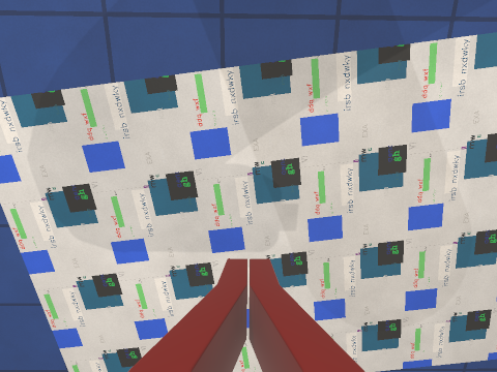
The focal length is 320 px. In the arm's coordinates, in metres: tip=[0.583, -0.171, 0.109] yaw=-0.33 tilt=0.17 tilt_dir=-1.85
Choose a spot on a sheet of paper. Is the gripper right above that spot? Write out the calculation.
Sheet of paper: at (288, 180)
Spot straight below the gripper: (248, 228)
Error right in the image ≈ 0.021 m
Error up in the image ≈ 0.031 m
Image right, in the arm's axes = (cos(yaw), sin(yaw)) = (cos(-0.33), sin(-0.33)) = (0.946, -0.324)
Image up, in the arm's axes = (-sin(yaw), cos(yaw)) = (0.324, 0.946)
Move = error right × image right + error up × image up = 0.021 × (0.946, -0.324) + 0.031 × (0.324, 0.946) = (0.030, 0.023) m
Target = tip + move = (0.583, -0.171) + (0.030, 0.023) = (0.613, -0.148) m
Length of the move = √(0.030² + 0.023²) = 0.038 m
Lined up (within 0.02 m)? 0.038 ≥ 0.02, so no
